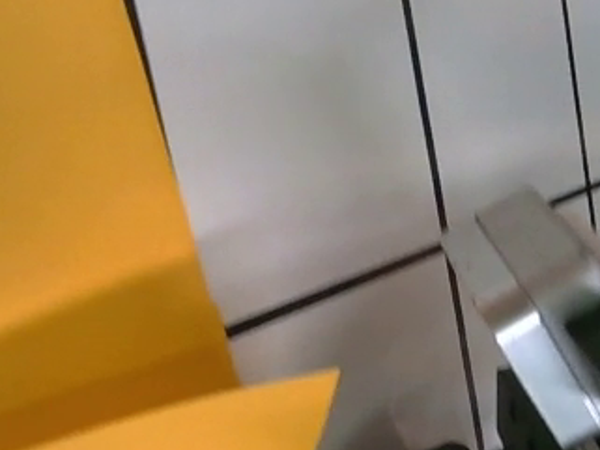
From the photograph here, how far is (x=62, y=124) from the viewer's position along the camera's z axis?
0.159 meters

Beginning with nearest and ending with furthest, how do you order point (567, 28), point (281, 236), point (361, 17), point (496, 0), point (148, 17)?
point (148, 17) → point (281, 236) → point (361, 17) → point (496, 0) → point (567, 28)

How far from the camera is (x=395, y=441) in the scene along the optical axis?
22.4cm

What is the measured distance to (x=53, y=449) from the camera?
140 mm

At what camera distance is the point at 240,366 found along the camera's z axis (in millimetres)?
186

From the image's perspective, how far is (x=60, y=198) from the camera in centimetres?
15.7

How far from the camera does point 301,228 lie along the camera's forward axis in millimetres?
203

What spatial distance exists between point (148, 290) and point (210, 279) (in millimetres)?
18

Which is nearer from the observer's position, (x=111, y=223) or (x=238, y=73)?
(x=111, y=223)

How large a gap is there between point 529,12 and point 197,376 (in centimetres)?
19.5

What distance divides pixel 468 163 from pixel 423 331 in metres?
0.061

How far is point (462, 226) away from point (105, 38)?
8.9 centimetres

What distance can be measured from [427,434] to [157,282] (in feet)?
0.365

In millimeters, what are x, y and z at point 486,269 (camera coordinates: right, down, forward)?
(36, 9, 145)

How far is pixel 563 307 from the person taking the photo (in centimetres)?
13.0

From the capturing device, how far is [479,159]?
261 mm

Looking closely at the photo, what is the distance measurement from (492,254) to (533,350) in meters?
0.024

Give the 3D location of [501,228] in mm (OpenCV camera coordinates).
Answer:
(41, 1, 153)

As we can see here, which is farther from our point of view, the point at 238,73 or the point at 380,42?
the point at 380,42

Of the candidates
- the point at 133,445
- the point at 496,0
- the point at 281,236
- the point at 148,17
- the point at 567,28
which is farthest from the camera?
the point at 567,28

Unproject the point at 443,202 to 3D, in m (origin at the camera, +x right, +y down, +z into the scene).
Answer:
(0.047, -0.007, 0.246)

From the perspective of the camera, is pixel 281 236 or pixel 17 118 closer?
pixel 17 118

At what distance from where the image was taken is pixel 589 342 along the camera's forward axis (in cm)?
12.7
